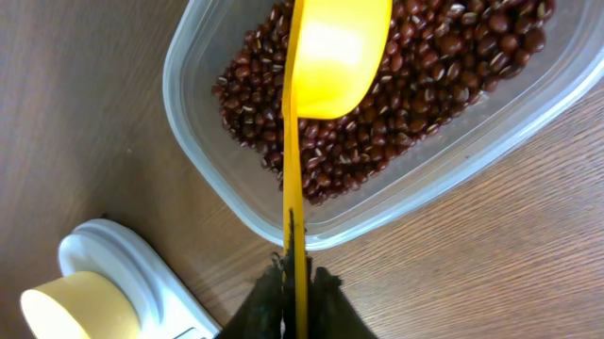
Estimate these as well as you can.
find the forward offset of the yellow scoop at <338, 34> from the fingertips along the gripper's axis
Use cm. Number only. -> 5.3
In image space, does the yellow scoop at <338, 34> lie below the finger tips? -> no
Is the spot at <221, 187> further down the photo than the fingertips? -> no
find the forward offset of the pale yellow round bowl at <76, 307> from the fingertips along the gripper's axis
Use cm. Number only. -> 11.7
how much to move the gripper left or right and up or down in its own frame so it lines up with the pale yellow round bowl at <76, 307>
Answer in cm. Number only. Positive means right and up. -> (-19.5, -14.9)
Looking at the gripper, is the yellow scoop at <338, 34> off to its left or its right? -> right
